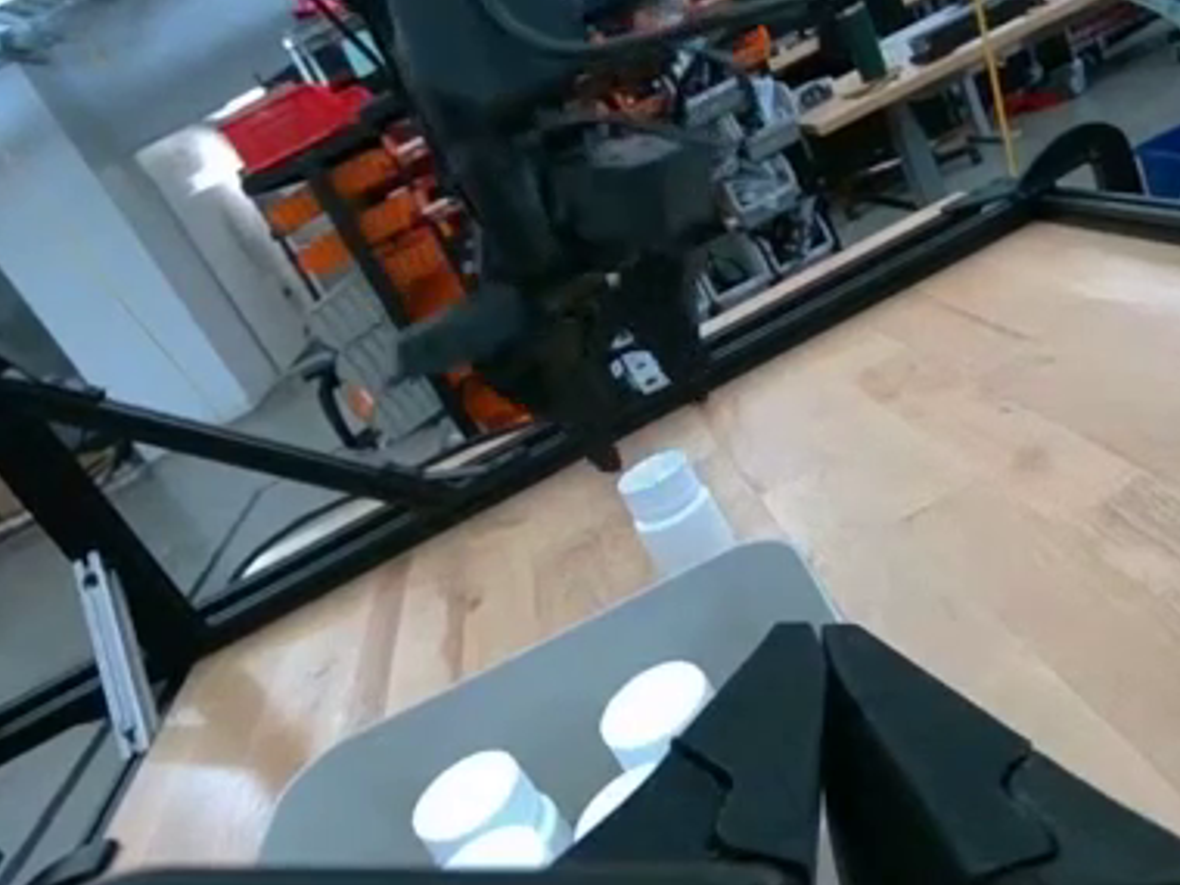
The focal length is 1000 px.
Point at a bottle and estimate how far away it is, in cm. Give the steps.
Pixel: (669, 501)
Edge pixels: (639, 527), (708, 492)
Size in the image = √((708 − 639)² + (527 − 492)²) = 77 px
Physical size ≈ 3.6 cm
Distance from the camera = focal length × physical size ÷ size in the image = 1000 × 3.6 ÷ 77 = 46.8 cm
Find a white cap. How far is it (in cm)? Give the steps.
Pixel: (656, 703)
Edge pixels: (616, 752), (691, 661)
Size in the image = √((691 − 616)² + (752 − 661)²) = 118 px
Physical size ≈ 3.6 cm
Distance from the camera = focal length × physical size ÷ size in the image = 1000 × 3.6 ÷ 118 = 30.5 cm
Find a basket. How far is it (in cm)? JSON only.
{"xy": [305, 113], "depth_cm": 275.6}
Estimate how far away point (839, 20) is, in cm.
263.3
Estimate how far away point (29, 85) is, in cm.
476.5
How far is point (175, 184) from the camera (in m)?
5.013
